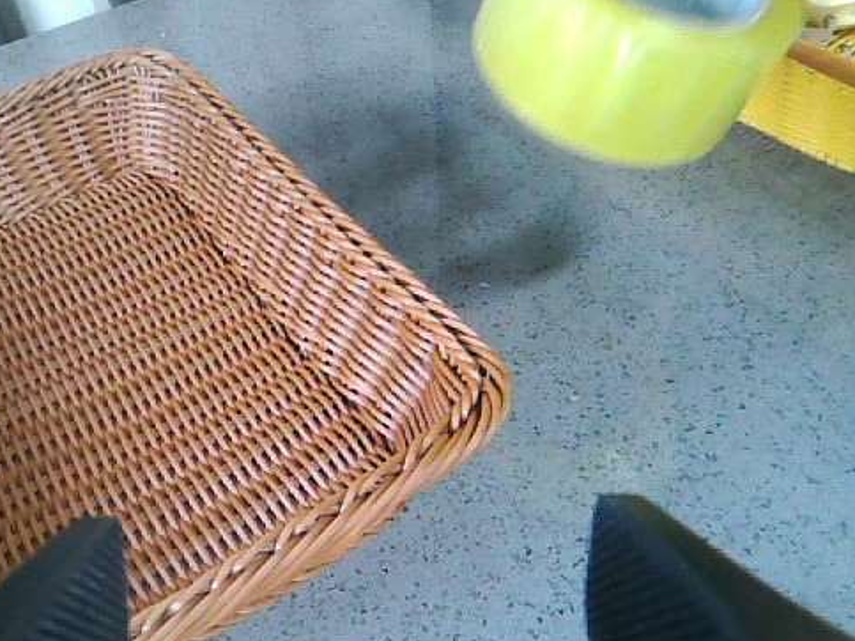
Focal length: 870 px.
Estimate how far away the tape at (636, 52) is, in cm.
25.6
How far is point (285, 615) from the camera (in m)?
0.312
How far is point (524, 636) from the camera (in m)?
0.299
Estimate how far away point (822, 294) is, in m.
0.387
